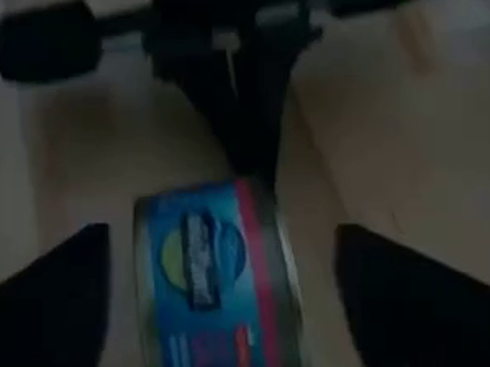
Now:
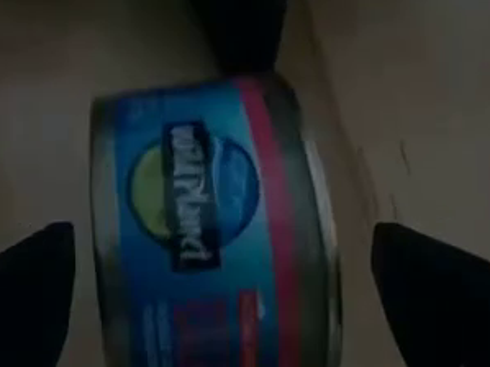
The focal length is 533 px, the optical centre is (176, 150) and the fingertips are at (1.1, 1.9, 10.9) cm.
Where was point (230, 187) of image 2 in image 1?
[226, 254]
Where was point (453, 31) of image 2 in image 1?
[423, 113]
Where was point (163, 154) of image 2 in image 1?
[181, 234]
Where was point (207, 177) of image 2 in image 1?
[211, 248]
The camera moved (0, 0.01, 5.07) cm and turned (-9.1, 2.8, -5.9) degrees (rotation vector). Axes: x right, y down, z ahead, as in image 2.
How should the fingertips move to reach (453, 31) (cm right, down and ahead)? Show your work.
In image 1: (423, 113)
Lens distortion: small
With the camera's turn undone = (423, 113) rotated by (9.1, -2.8, 5.9) degrees = (403, 53)
Shift in x = 403 - 453 = -50 px
Pixels from centre = 403 - 176 = 227 px
Depth = (focal length * move right - pixels from centre * move ahead) / shift = (533 * 0 - 227 * 5.07) / (-50) = (0 - 1150.89) / (-50) = -1150.89 / (-50) = 23.0 cm
Right of the camera = (x - centre x) * depth / focal length = (453 - 176) * 23.0 / 533 = 12.0 cm
Down from the camera = (y - centre y) * depth / focal length = (31 - 150) * 23.0 / 533 = -5.1 cm
Offset = (right, down, depth) - fingertips = (12.0, -5.1, 23.0) - (1.1, 1.9, 10.9) = (10.9, -7.0, 12.1) cm
If I closed now, would that point be between the fingertips? no
